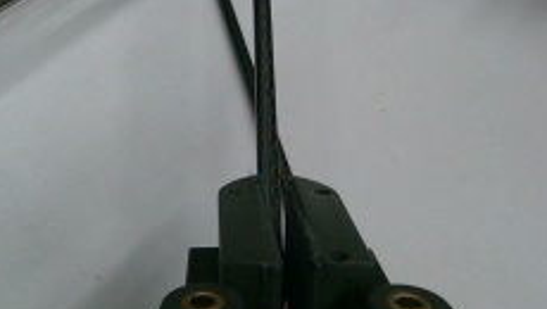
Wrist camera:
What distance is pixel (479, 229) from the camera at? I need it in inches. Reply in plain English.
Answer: The z-distance from the camera to pixel (479, 229) is 6.9 inches.
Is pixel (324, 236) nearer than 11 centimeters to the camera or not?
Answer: yes
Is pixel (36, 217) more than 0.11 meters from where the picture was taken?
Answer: yes
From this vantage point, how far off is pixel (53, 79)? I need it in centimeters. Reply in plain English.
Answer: Pixel (53, 79) is at a depth of 17.2 centimeters.
